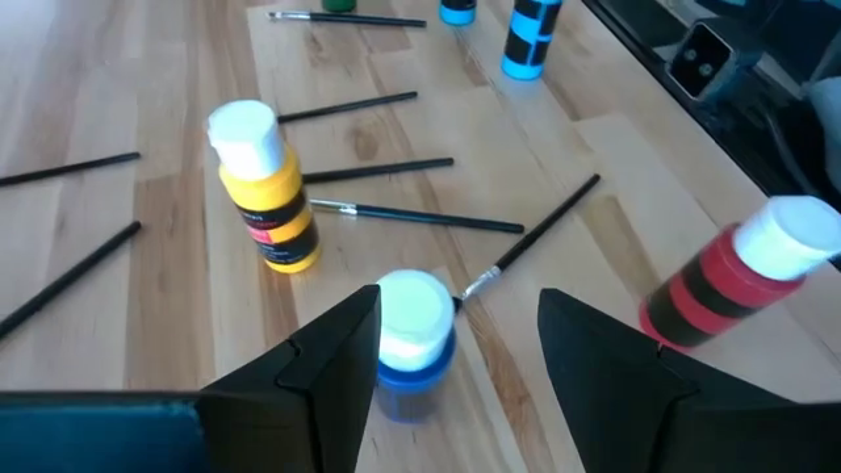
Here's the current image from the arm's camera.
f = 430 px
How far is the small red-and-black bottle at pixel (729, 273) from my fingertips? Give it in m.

approx 0.128 meters

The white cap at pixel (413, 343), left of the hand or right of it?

Left for the white cap at pixel (413, 343).

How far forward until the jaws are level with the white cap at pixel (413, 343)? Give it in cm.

Around 0.8 centimeters forward.

